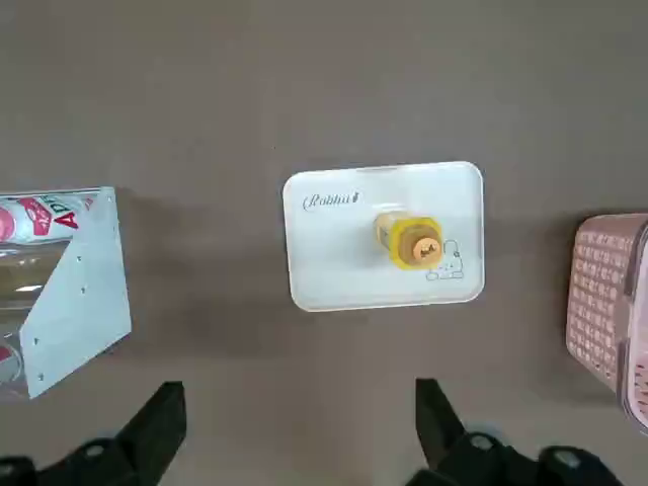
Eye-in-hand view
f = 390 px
Let me know the depth of the surface at (x=171, y=232). Measure in inches. 24.4 in
If I drew a straight line from the surface at (x=405, y=459) to the surface at (x=187, y=277), how long would it be? Measure in inches. 18.8 in
What's the z-distance of the surface at (x=187, y=277) from the camera? Measure in inches. 24.8 in
how far between the surface at (x=171, y=232) and the surface at (x=217, y=216)
Measure in inches. 3.1 in
Depth estimate for the surface at (x=405, y=459), please. Measure in inches. 26.2 in
Range to the surface at (x=100, y=165)? Measure in inches. 23.9 in
Estimate how far the surface at (x=605, y=18) lies from the surface at (x=100, y=165) in the physical scene. Measure in inches. 30.9 in
